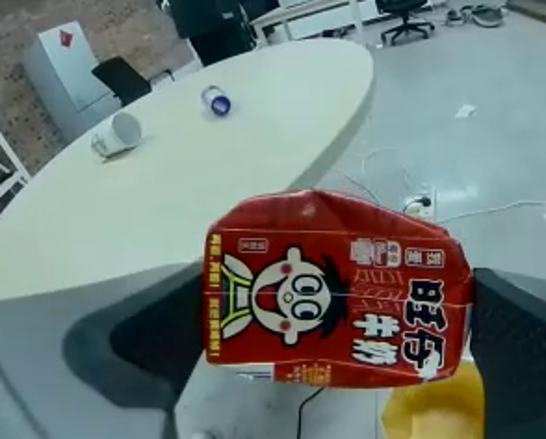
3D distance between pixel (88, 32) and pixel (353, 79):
422 cm
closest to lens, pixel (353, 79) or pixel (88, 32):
pixel (353, 79)
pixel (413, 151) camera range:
126 cm
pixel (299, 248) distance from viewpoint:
8 cm
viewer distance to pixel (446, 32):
221 cm
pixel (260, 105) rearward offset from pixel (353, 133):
13 cm
